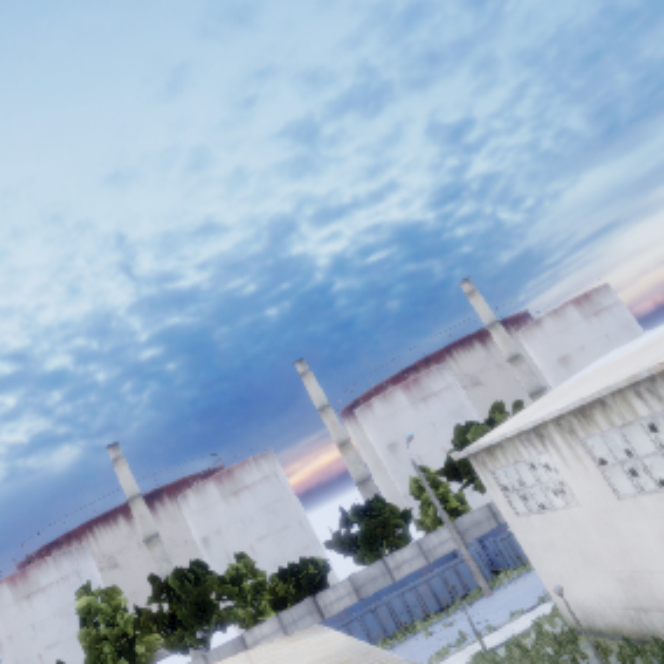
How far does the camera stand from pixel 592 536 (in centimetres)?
2890

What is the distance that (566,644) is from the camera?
105 feet

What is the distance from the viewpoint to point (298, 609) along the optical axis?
183ft

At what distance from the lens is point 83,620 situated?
181 feet

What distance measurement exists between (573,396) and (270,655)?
43.7 feet

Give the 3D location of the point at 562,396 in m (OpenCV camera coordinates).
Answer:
(8.01, 2.21, 30.07)

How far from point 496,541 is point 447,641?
1125 cm

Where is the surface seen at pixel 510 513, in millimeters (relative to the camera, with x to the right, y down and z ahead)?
(6938, 7425, 34189)

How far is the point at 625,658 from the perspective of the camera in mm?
28255

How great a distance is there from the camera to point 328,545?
6234 centimetres

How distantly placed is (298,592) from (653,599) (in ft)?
121

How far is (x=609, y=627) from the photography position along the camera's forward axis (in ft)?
102

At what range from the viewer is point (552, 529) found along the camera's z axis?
31.4 meters

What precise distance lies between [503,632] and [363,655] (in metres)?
21.1

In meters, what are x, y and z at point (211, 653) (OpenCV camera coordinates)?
(-9.07, 22.27, 53.62)

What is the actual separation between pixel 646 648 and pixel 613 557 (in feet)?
10.1

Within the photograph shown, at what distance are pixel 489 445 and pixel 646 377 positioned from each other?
11502 millimetres

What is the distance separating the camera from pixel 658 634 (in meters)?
28.1
